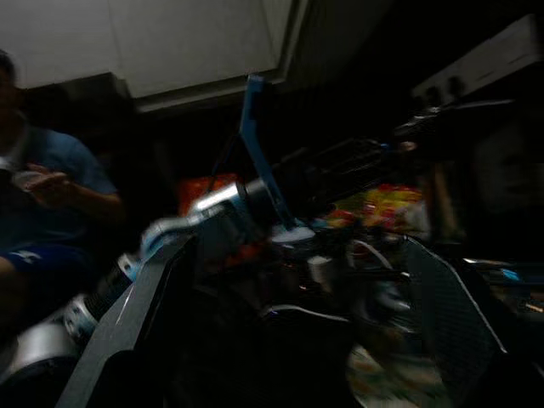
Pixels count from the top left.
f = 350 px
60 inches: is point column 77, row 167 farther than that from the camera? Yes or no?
No
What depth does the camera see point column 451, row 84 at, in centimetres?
About 79.3 centimetres
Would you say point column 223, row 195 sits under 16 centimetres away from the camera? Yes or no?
No
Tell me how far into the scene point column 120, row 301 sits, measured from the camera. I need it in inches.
About 2.9 inches
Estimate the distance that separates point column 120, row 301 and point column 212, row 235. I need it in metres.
About 0.242 metres
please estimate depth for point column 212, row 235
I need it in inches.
About 12.3 inches
